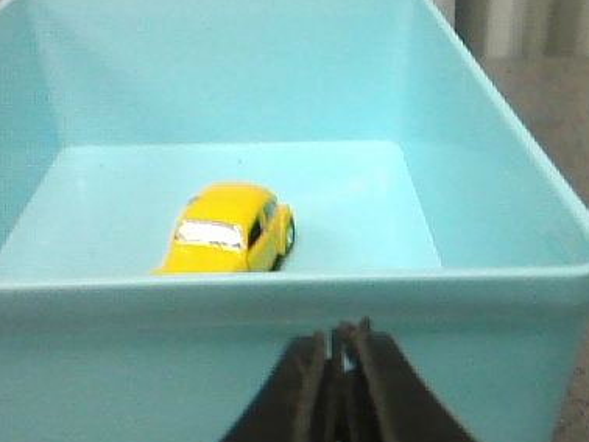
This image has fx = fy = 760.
**I want to know how far the spot at pixel x=225, y=179 is from the yellow beetle near x=228, y=228. Give it in inches. Answer in a sentence.**
From the spot at pixel x=225, y=179 to the yellow beetle near x=228, y=228 it is 5.0 in.

**what is the distance from camera to the spot at pixel x=349, y=165 minus the distance to the yellow beetle near x=228, y=228
Give it in inches. Answer in a sentence.**
The distance from the camera to the spot at pixel x=349, y=165 exceeds that to the yellow beetle near x=228, y=228 by 5.4 in.

**Quick check: how far is the spot at pixel x=105, y=402 from the spot at pixel x=462, y=361? Give it in inches. Reply in plain English.**
Straight-line distance, the spot at pixel x=105, y=402 to the spot at pixel x=462, y=361: 3.8 in.

**Please report the distance between the lens and the spot at pixel x=413, y=279. Give it in inches. Answer in a sentence.**
The spot at pixel x=413, y=279 has a depth from the camera of 7.4 in.

**dist the spot at pixel x=349, y=165 to the spot at pixel x=533, y=22? Give it in inches. Answer in a sentence.**
The 3D distance between the spot at pixel x=349, y=165 and the spot at pixel x=533, y=22 comes to 12.7 in.

**Report the depth value at the spot at pixel x=172, y=52. Give it in inches. Answer in a sentence.**
Along the camera's viewing axis, the spot at pixel x=172, y=52 is 18.6 in out.

**Would you say the spot at pixel x=225, y=179 or the spot at pixel x=533, y=22 is farther from the camera? Answer in a sentence.**
Between the spot at pixel x=225, y=179 and the spot at pixel x=533, y=22, the one lying at greater depth is the spot at pixel x=533, y=22.

